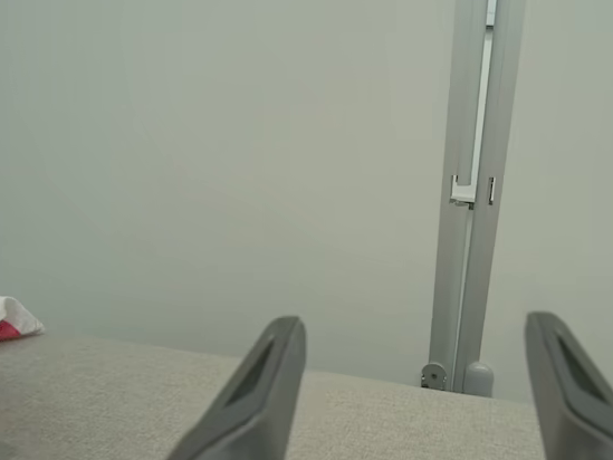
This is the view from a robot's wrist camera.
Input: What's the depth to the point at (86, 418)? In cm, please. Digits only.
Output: 40
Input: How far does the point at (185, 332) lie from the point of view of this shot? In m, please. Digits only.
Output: 0.87
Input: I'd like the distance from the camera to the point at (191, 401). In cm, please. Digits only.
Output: 42
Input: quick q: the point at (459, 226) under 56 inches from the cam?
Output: yes
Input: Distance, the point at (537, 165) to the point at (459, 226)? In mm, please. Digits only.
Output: 121
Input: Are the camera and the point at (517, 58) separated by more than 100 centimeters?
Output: no
